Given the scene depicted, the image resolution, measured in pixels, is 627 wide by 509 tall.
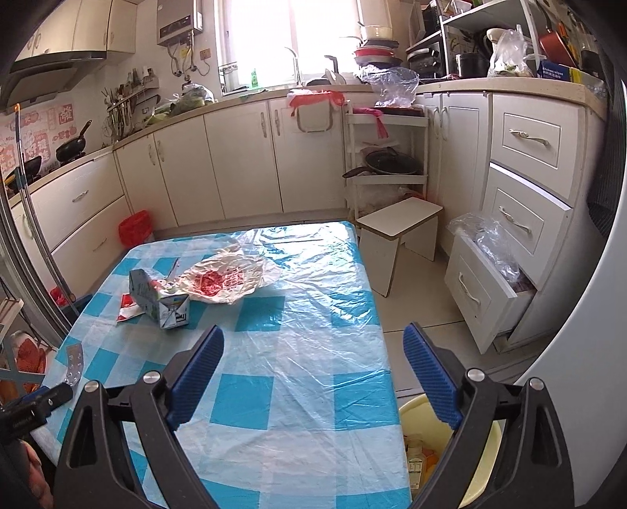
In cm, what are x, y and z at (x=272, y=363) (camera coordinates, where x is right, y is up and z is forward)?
(-4.0, -9.9, 22.0)

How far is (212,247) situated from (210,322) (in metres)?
0.190

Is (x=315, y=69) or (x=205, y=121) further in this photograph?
(x=315, y=69)

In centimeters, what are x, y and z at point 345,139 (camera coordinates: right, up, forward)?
(16.2, 63.2, 111.4)

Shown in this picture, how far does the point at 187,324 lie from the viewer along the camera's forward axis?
10.62 inches

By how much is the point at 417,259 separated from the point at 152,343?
1.041m

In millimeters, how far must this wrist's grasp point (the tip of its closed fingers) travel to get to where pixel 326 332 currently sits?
123

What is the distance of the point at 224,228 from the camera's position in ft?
4.710

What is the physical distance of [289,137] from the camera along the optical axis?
112.0cm

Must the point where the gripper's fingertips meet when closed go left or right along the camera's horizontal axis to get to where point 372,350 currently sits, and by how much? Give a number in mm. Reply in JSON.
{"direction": "right", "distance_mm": 56}

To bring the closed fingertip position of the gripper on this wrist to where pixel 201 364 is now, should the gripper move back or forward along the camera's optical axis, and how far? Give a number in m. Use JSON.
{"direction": "back", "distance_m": 0.045}

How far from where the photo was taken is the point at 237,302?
0.977 feet

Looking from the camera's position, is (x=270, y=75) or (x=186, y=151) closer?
(x=186, y=151)

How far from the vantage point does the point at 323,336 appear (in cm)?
24.3

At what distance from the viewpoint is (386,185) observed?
3.435 ft

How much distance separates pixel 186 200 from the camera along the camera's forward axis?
1.324 metres

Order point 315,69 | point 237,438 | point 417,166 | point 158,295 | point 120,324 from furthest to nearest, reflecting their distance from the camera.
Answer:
point 315,69, point 417,166, point 120,324, point 158,295, point 237,438

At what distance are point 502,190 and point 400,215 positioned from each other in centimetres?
40.4

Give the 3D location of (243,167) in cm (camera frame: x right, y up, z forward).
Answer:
(-38.4, 52.5, 121.7)

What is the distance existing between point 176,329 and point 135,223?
1.337 meters

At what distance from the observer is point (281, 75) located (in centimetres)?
130.7

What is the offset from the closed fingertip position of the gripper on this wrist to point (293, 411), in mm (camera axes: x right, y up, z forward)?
(-18, -89, 46)

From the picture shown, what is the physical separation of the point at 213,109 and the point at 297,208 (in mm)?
756

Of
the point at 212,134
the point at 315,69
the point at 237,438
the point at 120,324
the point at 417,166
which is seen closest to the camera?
the point at 237,438

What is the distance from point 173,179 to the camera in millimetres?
1237

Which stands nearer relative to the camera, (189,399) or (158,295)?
(189,399)
